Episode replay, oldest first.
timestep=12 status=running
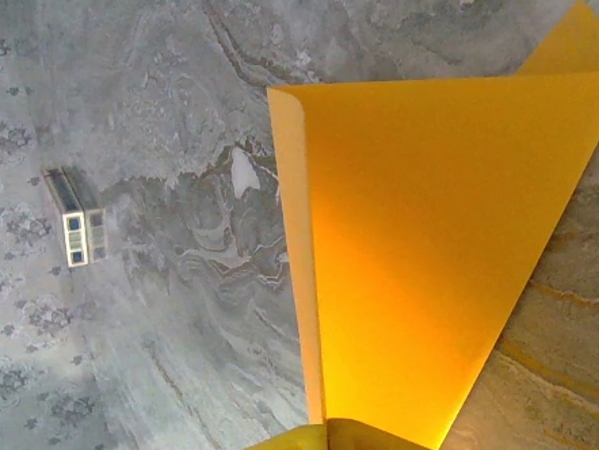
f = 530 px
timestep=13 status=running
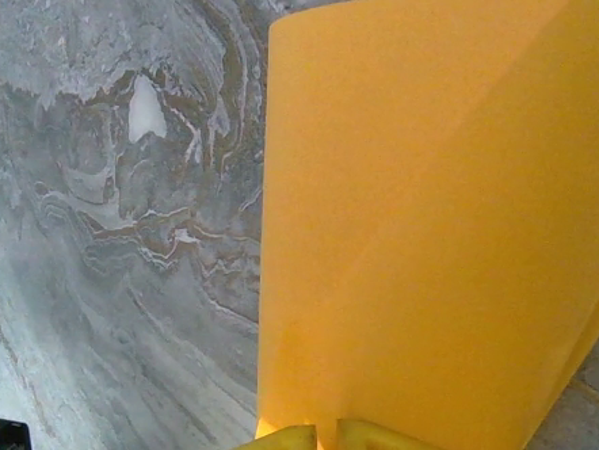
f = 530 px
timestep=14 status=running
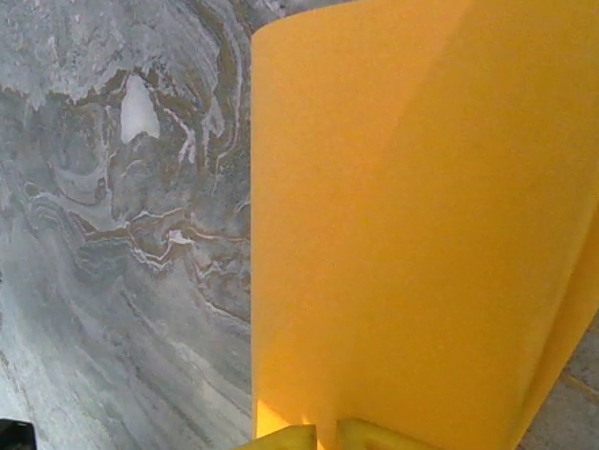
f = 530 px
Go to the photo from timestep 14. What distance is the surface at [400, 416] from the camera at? 8.3 centimeters
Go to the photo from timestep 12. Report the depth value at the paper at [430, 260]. 9.3 centimeters
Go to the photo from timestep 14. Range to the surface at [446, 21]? 7.1 centimeters
